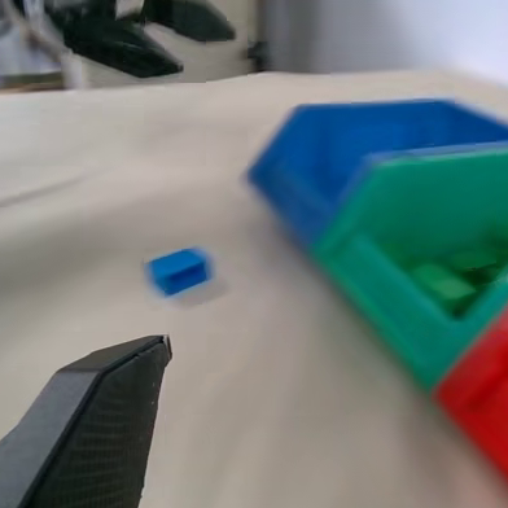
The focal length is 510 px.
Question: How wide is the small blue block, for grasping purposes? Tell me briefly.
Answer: Approximately 2.2 centimetres.

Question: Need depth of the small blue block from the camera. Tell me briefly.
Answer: 29.5 centimetres.

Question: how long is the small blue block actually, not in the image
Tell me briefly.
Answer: Approximately 3.4 centimetres.

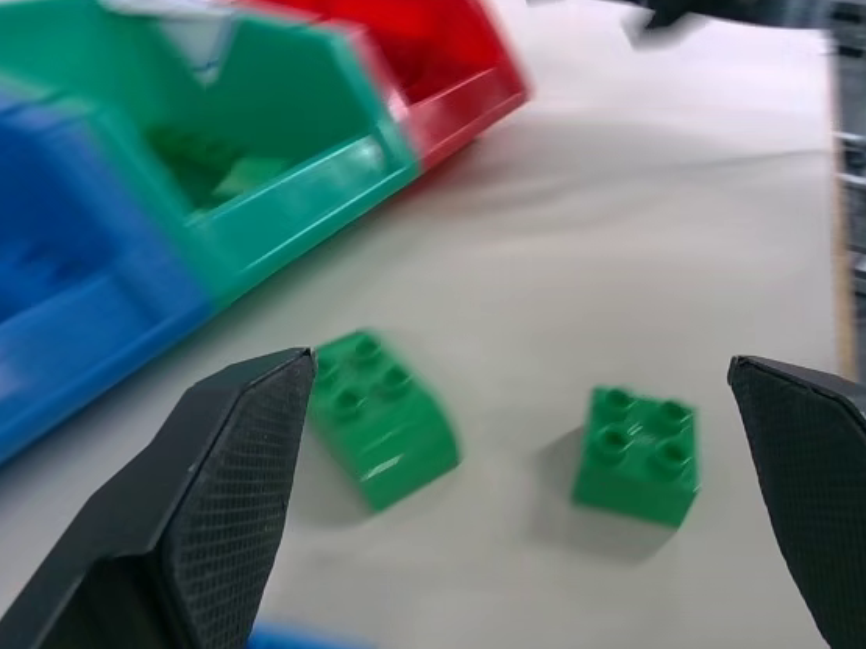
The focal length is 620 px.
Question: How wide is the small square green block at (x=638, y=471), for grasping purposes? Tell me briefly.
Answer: Approximately 3.1 centimetres.

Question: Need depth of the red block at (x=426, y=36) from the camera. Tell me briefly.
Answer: 35.2 centimetres.

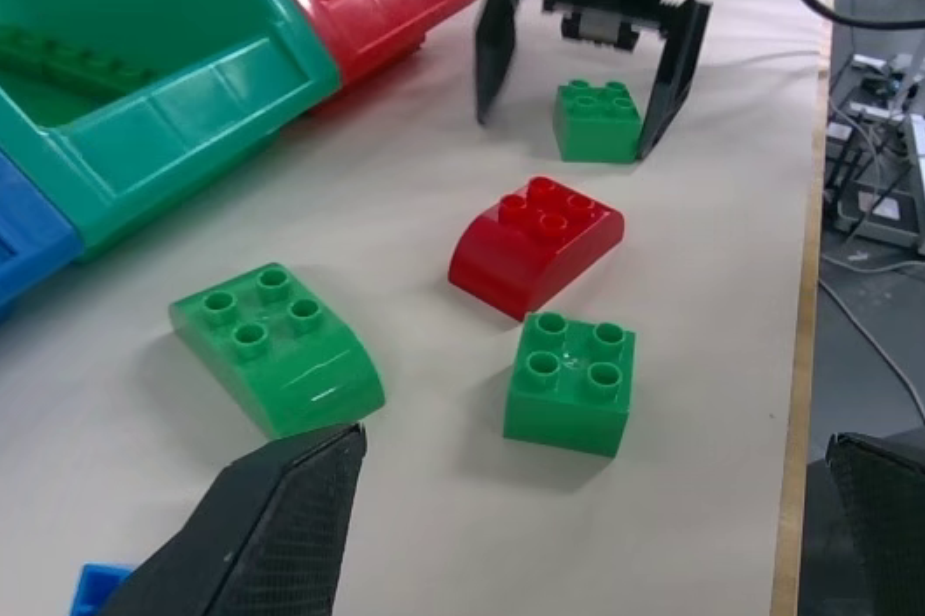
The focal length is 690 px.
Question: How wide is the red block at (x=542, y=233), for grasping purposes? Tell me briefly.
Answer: Approximately 3.4 centimetres.

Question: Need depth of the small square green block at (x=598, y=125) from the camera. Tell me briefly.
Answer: 27.3 centimetres.

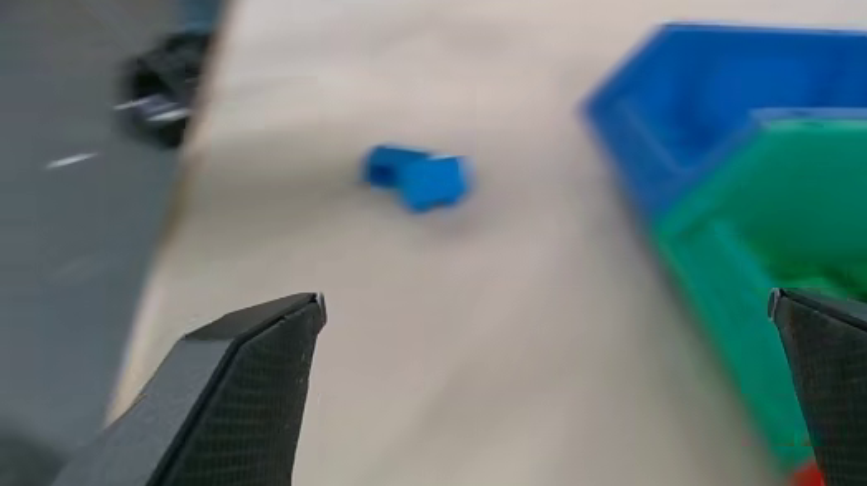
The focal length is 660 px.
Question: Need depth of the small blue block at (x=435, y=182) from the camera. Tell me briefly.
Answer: 31.1 centimetres.

